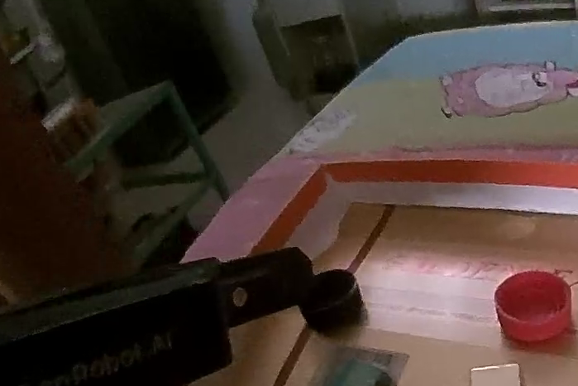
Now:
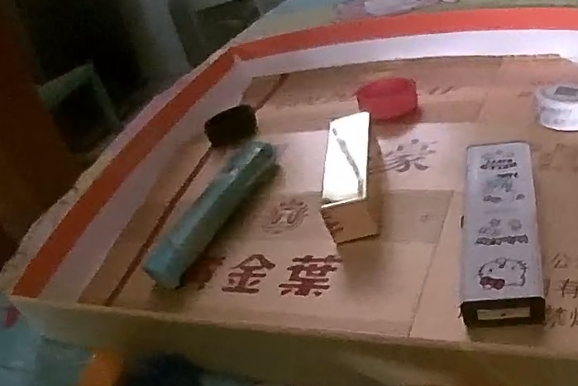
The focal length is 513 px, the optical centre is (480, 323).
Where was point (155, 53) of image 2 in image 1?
[240, 65]
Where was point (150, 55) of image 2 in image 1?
[235, 67]
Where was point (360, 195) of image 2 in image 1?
out of view
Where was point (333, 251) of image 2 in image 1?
out of view
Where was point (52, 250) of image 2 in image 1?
out of view
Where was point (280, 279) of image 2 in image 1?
out of view
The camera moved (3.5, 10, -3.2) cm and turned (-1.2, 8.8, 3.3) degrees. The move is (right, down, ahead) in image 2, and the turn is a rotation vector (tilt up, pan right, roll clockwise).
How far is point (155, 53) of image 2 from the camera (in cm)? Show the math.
Same point in image 1: (240, 65)
Lens distortion: too large to triangulate
Estimated depth ~ 204.8 cm
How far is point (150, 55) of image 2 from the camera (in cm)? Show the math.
Same point in image 1: (235, 67)
Lens distortion: too large to triangulate
Estimated depth ~ 206.0 cm
